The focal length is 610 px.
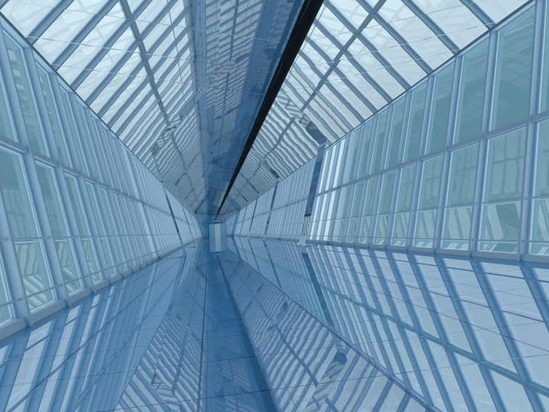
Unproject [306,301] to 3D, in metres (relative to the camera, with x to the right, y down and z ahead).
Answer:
(0.36, 1.01, 7.47)

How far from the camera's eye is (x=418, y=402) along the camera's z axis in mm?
3190

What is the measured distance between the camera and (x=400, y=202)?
32457 mm

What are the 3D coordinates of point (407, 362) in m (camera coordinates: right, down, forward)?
(0.79, 0.88, 4.02)

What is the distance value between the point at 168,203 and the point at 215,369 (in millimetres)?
22479

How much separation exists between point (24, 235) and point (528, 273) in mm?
17597

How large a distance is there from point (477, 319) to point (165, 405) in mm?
2732

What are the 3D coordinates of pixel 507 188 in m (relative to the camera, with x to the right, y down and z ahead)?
(12.50, -0.87, 33.58)

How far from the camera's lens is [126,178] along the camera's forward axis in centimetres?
2350

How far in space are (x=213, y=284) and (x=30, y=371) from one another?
6.20 m

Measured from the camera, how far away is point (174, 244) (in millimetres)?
26072

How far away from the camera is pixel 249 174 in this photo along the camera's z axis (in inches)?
1381

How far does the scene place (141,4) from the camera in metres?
8.44

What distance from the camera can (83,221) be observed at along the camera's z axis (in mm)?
22107

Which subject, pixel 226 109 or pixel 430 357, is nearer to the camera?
pixel 430 357

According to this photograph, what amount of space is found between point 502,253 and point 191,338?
700 centimetres

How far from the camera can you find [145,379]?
4285mm

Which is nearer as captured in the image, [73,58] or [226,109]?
[73,58]

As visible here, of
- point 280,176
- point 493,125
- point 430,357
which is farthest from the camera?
point 280,176

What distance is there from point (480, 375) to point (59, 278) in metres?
7.31

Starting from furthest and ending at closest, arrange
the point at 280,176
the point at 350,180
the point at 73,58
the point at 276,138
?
the point at 280,176 → the point at 350,180 → the point at 276,138 → the point at 73,58

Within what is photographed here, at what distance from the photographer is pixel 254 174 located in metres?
36.2

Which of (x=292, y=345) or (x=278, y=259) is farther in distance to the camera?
(x=278, y=259)
